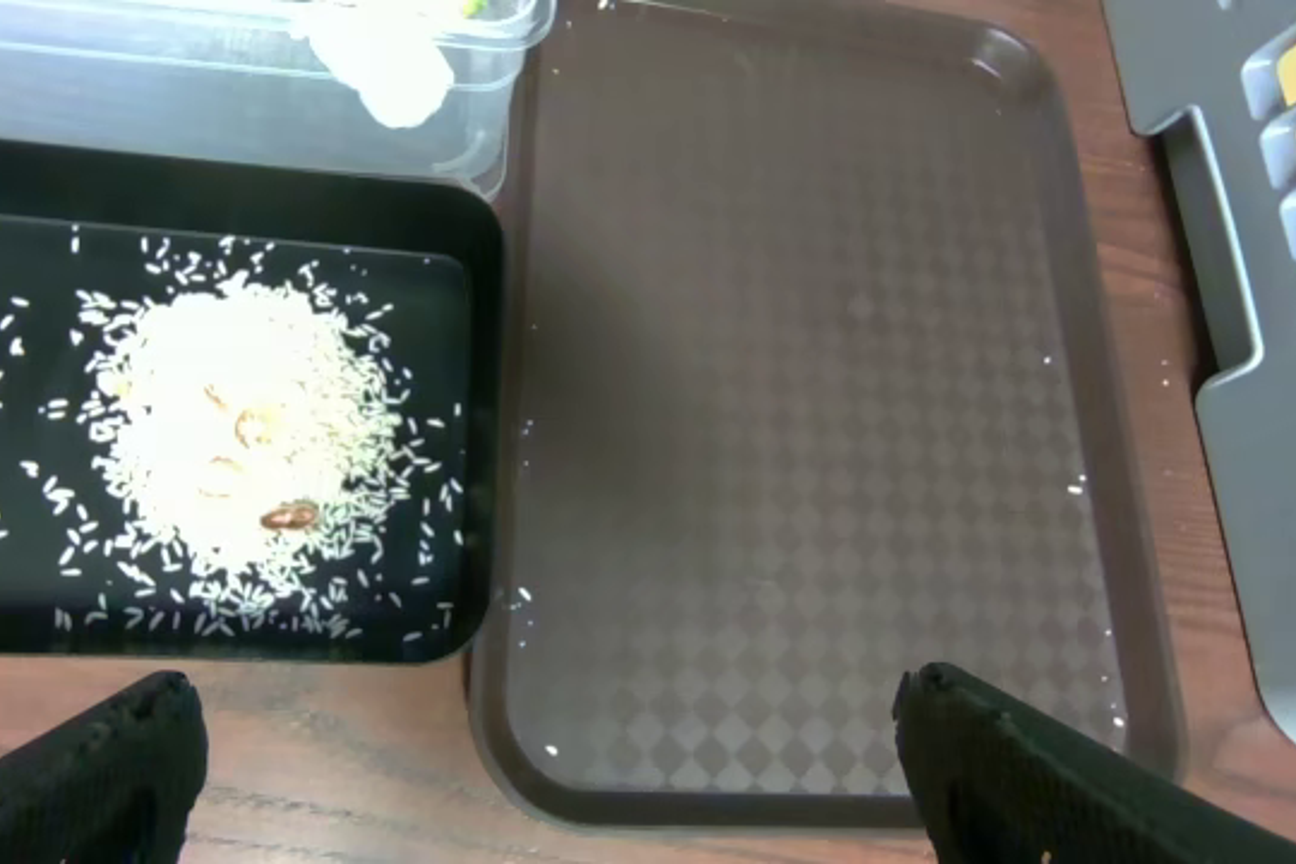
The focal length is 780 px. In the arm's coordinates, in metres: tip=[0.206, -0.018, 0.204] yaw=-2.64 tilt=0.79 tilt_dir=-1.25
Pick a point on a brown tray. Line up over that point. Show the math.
Brown tray: pixel (824, 505)
Where the gripper would land: (444, 694)
Gap right in the picture ≈ 0.161 m
Gap up in the picture ≈ 0.080 m
Picture right, in the arm's axes = (cos(yaw), sin(yaw)) = (cos(-2.64), sin(-2.64)) = (-0.877, -0.481)
Picture up, in the arm's axes = (-sin(yaw), cos(yaw)) = (0.481, -0.877)
Move = gap right × picture right + gap up × picture up = 0.161 × (-0.877, -0.481) + 0.080 × (0.481, -0.877) = (-0.103, -0.148) m
Goal = tip + move = (0.206, -0.018) + (-0.103, -0.148) = (0.103, -0.166) m
Length of the move = √((-0.103)² + (-0.148)²) = 0.180 m
Lined up already (within 0.02 m)? 0.180 ≥ 0.02, so no
